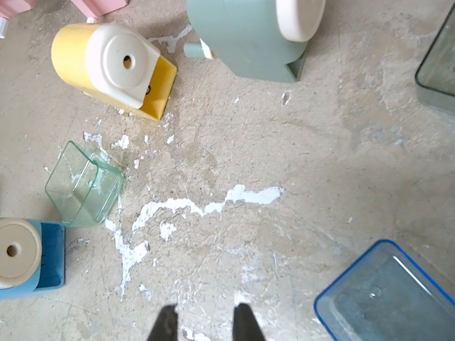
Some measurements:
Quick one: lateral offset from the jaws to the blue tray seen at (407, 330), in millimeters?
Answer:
Right 101 mm.
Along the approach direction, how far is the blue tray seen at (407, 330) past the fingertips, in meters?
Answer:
Around 0.039 m.
